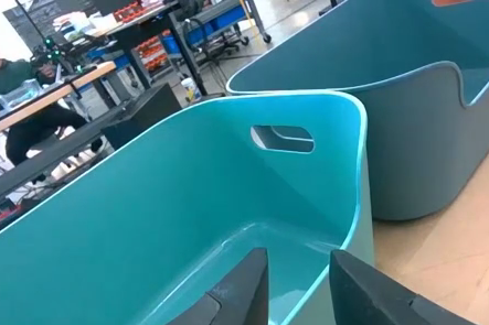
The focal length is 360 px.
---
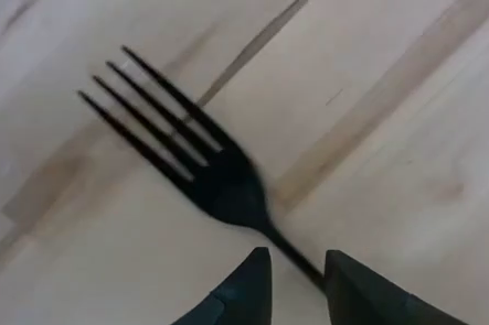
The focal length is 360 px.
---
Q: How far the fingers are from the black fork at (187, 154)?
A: 4.9 cm
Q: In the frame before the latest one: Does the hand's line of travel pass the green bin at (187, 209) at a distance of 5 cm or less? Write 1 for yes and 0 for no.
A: 0
